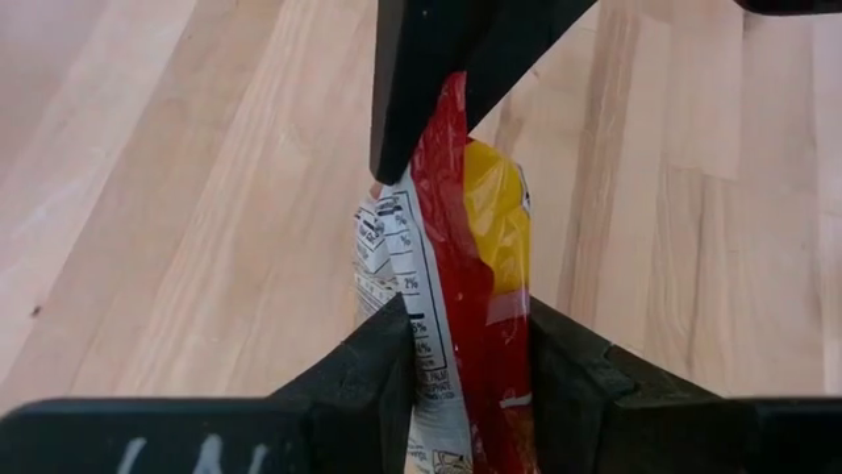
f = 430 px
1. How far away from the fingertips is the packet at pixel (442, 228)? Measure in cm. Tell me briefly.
Measured from the fingertips, the packet at pixel (442, 228) is 3.8 cm away.
